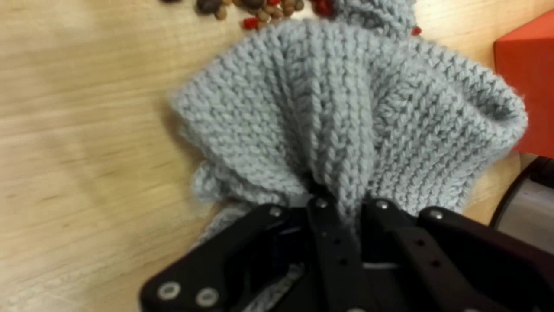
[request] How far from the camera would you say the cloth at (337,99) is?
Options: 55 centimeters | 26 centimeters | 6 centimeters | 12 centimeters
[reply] 12 centimeters
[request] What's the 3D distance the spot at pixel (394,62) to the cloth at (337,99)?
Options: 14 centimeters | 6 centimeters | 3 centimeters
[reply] 3 centimeters
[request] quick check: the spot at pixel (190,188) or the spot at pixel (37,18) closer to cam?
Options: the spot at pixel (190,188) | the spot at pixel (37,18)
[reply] the spot at pixel (37,18)
